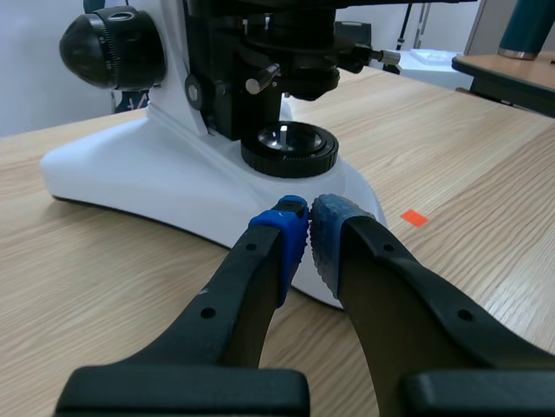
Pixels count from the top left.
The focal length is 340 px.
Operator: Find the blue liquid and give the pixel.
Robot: Not in view
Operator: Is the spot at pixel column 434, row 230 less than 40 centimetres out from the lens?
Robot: Yes
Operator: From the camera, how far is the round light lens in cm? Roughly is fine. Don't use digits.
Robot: Twenty-two centimetres
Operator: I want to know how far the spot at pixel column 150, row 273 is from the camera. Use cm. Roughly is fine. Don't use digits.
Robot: Twenty-four centimetres
